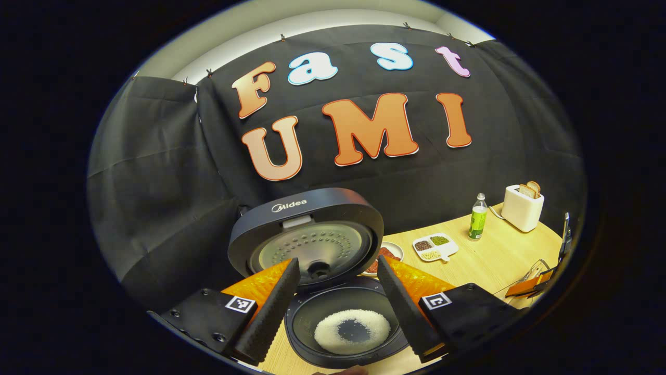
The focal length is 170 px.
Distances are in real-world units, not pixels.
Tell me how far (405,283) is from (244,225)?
0.513ft

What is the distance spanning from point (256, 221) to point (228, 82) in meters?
1.07

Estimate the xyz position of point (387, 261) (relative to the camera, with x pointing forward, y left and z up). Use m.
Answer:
(0.130, -0.048, -0.073)

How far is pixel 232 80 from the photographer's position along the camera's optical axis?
0.64 meters

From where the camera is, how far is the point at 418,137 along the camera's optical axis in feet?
1.95

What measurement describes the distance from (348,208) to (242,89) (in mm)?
976

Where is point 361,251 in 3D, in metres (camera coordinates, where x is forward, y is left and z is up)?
(0.267, -0.048, -0.124)

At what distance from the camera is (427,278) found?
0.296ft

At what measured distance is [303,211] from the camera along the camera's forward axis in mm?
147

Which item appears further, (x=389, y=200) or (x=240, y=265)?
(x=389, y=200)

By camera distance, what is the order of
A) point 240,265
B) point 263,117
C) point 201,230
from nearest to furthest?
point 240,265, point 201,230, point 263,117

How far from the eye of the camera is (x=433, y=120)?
21.78 inches

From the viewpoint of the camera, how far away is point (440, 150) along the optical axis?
0.58 metres

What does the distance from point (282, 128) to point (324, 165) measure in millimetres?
281

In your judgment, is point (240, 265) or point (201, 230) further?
point (201, 230)

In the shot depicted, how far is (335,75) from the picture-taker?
57.0cm

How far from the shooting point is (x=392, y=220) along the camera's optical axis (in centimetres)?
72.3

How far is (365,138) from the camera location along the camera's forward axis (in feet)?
2.08

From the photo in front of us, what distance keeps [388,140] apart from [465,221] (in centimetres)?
53.7

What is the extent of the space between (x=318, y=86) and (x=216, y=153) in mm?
732

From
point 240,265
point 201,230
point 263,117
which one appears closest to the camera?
point 240,265

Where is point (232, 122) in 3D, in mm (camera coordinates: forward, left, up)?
(744, 573, 428)
